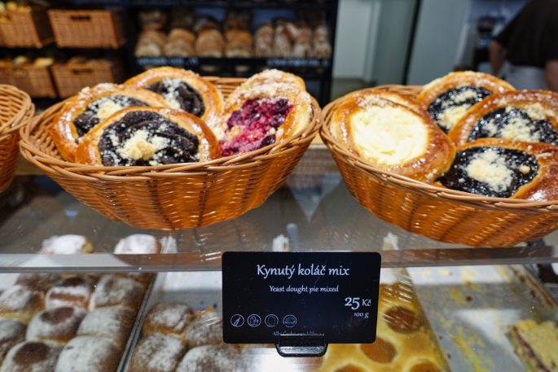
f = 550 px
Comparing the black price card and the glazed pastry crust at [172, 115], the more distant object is the glazed pastry crust.
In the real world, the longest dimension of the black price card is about 9.3 cm.
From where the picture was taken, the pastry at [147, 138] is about 37.4 cm away.
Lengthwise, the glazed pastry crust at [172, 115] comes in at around 9.2 cm.
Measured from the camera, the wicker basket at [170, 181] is 33.0 cm away.
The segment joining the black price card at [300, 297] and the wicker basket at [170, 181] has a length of 10.5 cm.
